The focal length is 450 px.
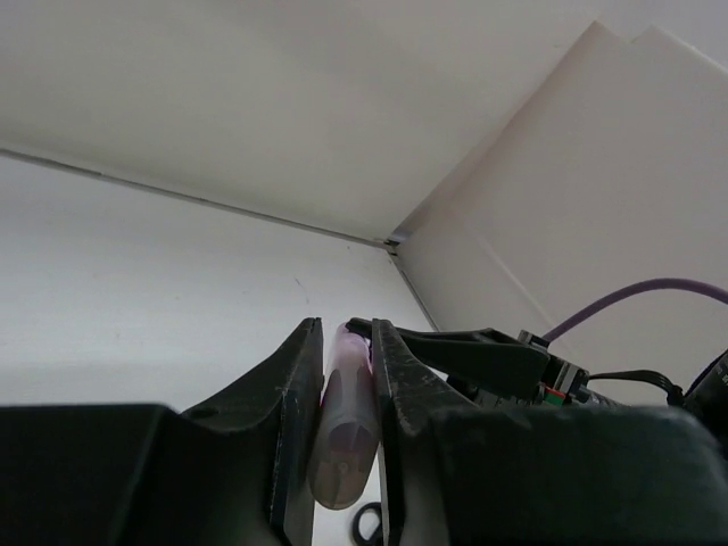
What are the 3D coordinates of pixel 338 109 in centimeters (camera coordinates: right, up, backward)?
(-3.8, 22.5, -58.9)

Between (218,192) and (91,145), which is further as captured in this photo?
(218,192)

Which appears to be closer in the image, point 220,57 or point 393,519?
point 393,519

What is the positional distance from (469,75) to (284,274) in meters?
0.386

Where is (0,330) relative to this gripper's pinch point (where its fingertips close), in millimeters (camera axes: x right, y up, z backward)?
(-265, -22, -176)

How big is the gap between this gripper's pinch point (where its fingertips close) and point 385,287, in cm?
61.1

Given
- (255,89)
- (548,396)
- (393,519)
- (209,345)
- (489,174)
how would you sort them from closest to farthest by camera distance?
(393,519), (548,396), (209,345), (255,89), (489,174)

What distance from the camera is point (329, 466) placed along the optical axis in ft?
0.298

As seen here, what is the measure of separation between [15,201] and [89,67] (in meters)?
0.146

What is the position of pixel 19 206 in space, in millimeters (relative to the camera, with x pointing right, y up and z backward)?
(-319, 67, -404)

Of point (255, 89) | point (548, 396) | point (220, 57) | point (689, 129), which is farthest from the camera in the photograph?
point (689, 129)

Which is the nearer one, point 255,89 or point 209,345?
point 209,345

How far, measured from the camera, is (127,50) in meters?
0.429

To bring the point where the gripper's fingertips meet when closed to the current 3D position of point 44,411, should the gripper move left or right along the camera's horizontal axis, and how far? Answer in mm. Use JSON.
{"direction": "left", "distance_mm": 19}

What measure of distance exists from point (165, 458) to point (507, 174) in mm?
828

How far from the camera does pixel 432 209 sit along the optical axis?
2.986 feet

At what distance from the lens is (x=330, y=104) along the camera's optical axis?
577 millimetres

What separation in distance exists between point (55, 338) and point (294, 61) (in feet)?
1.228

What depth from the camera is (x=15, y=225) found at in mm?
389

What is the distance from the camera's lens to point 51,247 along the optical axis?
398 mm

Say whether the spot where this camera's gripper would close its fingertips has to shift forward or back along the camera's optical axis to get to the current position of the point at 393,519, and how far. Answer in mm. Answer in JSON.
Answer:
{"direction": "back", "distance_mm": 85}

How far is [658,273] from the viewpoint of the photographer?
0.620m

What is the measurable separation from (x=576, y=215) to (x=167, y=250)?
0.596 m

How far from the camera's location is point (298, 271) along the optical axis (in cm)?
62.5

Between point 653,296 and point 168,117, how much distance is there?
2.209 feet

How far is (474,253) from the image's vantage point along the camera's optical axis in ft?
2.728

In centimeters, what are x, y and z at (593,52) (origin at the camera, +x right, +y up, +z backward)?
(35.3, 35.4, -68.8)
